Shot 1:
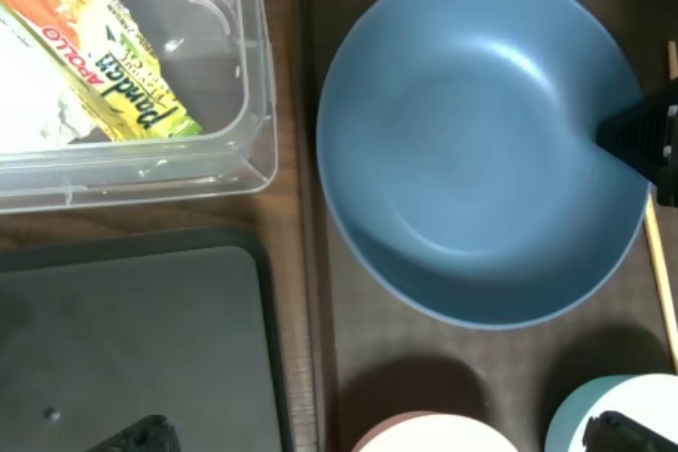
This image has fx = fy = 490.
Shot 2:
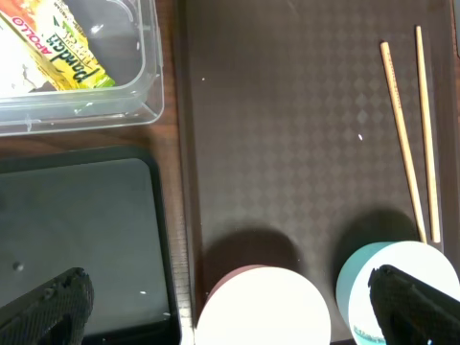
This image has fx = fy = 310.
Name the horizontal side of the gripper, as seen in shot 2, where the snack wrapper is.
left
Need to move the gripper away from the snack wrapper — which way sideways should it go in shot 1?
right
